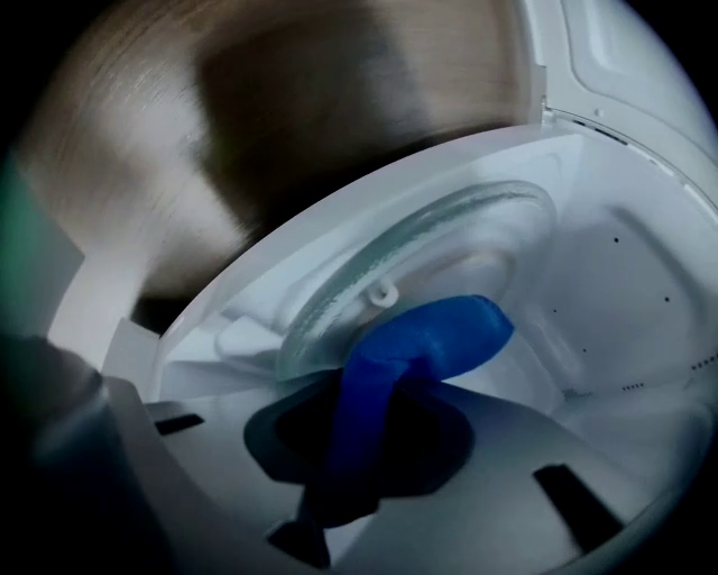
The estimated depth of the point at (434, 145) from the camera is 7.6 cm.
Seen from the camera, the point at (424, 144) lies at a depth of 7.5 cm.
The distance between the lens and the point at (231, 229) is 7.2 cm.
Measured from the camera, the point at (221, 243) is 7.4 cm away.
Depth comparison of the point at (415, 315) and the point at (283, 328): the farther is the point at (415, 315).
The point at (416, 198) is at a depth of 4.9 cm.
